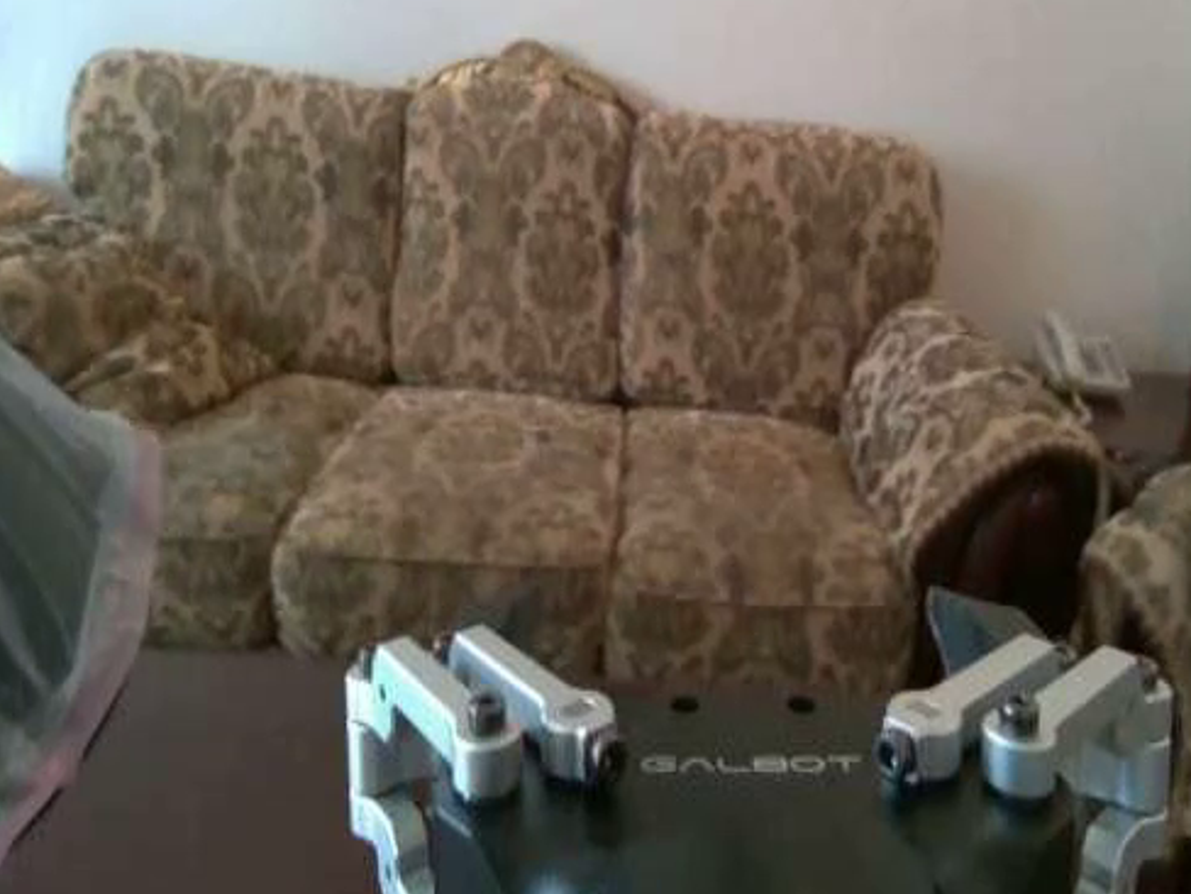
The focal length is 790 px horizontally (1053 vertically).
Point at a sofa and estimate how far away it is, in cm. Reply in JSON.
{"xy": [555, 382], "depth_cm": 188.0}
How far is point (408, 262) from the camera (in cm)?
187.0
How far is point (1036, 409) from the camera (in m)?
1.38
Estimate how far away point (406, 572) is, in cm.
130.1
